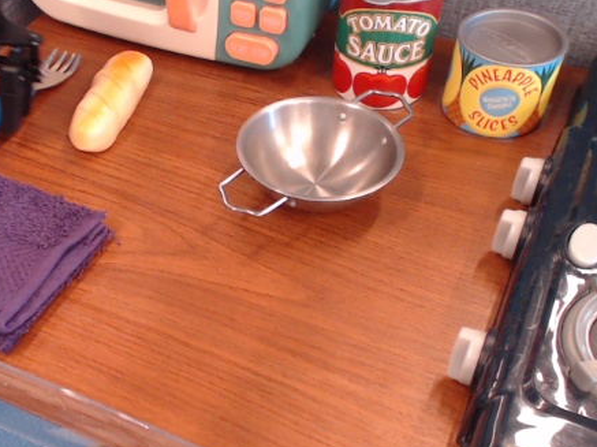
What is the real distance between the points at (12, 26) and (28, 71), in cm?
2.9
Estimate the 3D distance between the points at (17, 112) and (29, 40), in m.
0.050
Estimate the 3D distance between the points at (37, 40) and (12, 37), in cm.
1.5
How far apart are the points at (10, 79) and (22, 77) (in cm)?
0.8
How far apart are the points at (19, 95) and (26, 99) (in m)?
0.029
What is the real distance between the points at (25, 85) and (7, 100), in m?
0.015
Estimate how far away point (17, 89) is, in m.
0.517
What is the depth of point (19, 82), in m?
0.515
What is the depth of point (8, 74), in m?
0.510
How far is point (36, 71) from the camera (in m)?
0.517
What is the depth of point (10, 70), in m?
0.509
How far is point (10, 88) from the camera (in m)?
0.517
